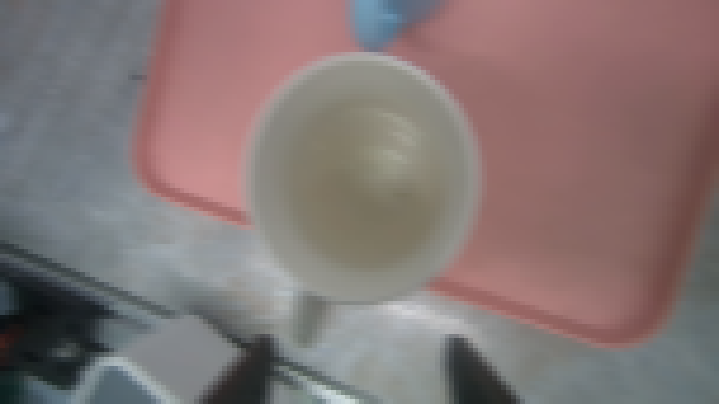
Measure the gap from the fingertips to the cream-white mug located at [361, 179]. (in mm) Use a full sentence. The distance separating the cream-white mug located at [361, 179] from the fingertips is 116 mm.
